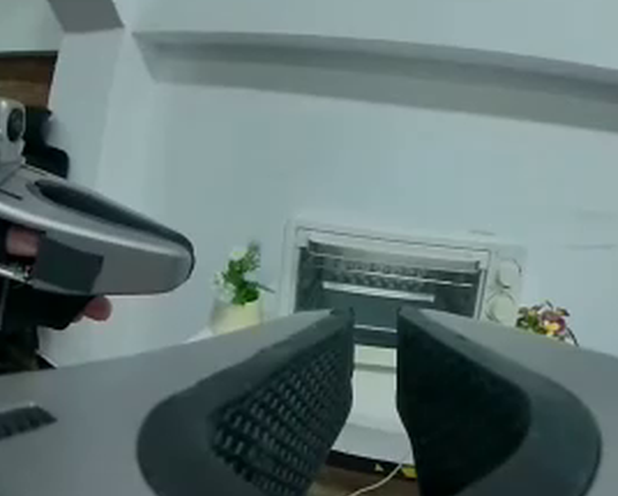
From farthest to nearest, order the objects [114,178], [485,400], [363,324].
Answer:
[114,178]
[363,324]
[485,400]

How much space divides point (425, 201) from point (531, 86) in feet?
1.647

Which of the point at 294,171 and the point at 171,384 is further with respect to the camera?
the point at 294,171

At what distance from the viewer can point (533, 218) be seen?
0.917 metres

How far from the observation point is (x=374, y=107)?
1.010 metres

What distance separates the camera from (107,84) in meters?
1.126

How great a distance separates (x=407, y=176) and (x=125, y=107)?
3.451 ft

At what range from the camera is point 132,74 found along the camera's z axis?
1162mm

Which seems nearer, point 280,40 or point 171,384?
point 171,384

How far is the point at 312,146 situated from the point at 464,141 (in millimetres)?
487

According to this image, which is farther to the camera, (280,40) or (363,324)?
(280,40)

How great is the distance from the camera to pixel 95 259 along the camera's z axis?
0.496 ft

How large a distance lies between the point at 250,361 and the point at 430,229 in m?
1.004

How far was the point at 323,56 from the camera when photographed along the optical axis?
1.031m

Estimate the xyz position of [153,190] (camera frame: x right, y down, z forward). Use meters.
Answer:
(-0.605, -0.198, 1.323)

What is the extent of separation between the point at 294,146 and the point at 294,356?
1.079 metres

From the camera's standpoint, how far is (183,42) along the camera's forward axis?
44.64 inches

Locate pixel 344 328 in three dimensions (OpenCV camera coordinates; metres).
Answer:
(0.011, 0.026, 0.116)

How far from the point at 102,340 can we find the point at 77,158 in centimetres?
72.1

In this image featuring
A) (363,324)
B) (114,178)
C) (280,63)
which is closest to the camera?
(363,324)

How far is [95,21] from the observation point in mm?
1096

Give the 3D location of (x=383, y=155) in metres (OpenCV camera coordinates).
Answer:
(0.228, -0.279, 1.027)

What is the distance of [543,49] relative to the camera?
2.263 ft
